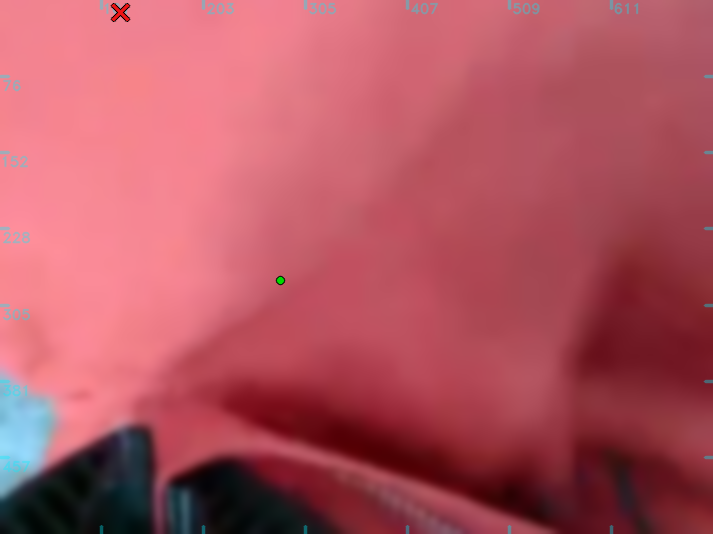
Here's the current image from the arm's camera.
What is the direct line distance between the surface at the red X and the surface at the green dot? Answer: About 0.048 m, straight-line.
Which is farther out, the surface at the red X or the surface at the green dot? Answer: I'd go with the surface at the green dot.
